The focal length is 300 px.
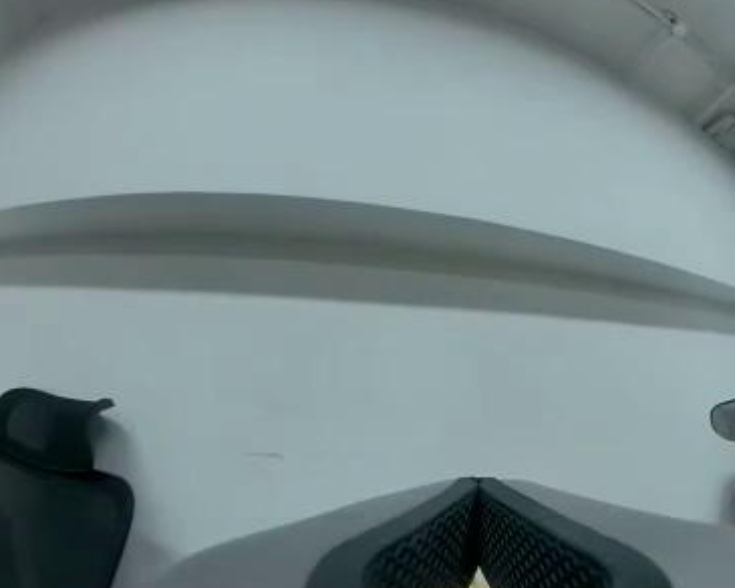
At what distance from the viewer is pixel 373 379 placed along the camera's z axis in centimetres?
67.0

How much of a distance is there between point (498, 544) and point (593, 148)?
4.185 feet

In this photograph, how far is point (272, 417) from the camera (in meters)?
0.637

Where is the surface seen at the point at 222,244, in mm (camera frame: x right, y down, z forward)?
(-374, -127, 808)

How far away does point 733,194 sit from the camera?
0.999m

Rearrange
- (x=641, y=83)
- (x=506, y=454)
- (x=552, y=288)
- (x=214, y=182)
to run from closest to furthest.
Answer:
(x=506, y=454), (x=214, y=182), (x=552, y=288), (x=641, y=83)

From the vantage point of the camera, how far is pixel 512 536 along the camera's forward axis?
0.070 meters

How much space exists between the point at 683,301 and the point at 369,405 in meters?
1.286

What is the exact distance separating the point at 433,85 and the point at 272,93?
0.489m

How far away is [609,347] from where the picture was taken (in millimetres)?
702

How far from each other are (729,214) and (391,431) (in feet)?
6.808

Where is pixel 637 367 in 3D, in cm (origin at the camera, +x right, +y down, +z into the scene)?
(82.2, 22.3, 67.3)

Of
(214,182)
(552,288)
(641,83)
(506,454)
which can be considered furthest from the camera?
(641,83)

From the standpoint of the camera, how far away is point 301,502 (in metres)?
0.566

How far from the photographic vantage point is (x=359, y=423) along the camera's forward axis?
2.069ft

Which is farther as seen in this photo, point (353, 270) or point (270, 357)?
point (353, 270)

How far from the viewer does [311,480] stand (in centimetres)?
58.5

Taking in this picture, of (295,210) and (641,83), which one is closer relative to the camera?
(295,210)

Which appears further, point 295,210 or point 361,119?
point 361,119

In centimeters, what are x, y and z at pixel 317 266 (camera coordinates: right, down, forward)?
(-12.4, -6.7, 78.5)

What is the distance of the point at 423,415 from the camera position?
63.5cm

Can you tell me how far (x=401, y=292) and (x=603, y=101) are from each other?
4.706 ft

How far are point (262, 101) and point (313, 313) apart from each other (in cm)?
60.0
